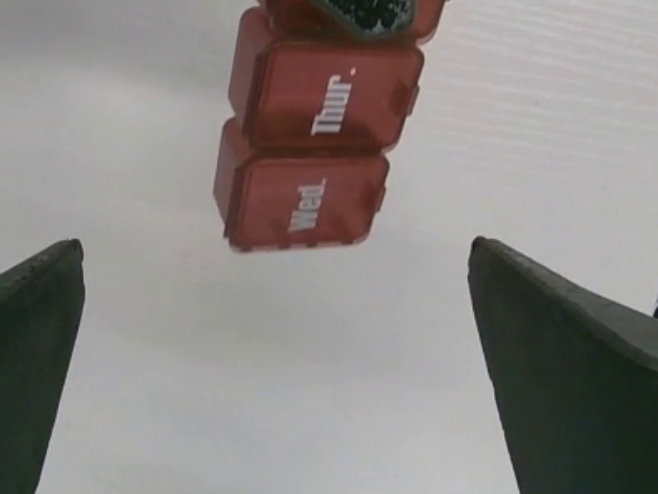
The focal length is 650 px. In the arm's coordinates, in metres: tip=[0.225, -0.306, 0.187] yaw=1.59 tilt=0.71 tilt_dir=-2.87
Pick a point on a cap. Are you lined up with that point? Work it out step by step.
Cap: pixel (281, 199)
Going straight down, the gripper lands at: (286, 238)
Gap right in the image ≈ -0.001 m
Gap up in the image ≈ 0.010 m
Image right, in the arm's axes = (cos(yaw), sin(yaw)) = (cos(1.59), sin(1.59)) = (-0.019, 1.000)
Image up, in the arm's axes = (-sin(yaw), cos(yaw)) = (-1.000, -0.019)
Move = gap right × image right + gap up × image up = -0.001 × (-0.019, 1.000) + 0.010 × (-1.000, -0.019) = (-0.010, -0.001) m
New position = tip + move = (0.225, -0.306) + (-0.010, -0.001) = (0.215, -0.307) m
Length of the move = √((-0.010)² + (-0.001)²) = 0.010 m
Lined up (within 0.02 m)? 0.010 < 0.02, so yes
